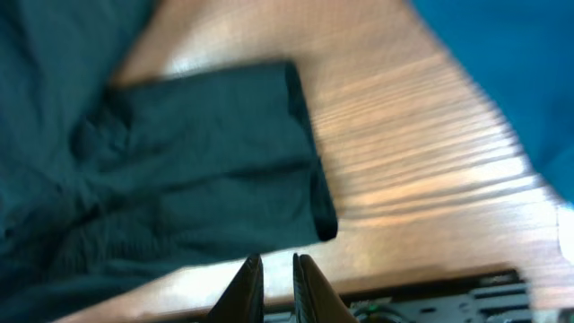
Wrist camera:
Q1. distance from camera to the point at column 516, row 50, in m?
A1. 0.219 m.

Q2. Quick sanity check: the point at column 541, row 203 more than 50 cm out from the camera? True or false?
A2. False.

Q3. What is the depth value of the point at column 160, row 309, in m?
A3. 0.424 m.

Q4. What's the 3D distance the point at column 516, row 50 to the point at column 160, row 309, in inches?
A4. 20.2 in.

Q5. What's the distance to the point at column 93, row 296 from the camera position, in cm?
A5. 37.9 cm.

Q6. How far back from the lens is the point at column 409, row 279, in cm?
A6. 32.1 cm.

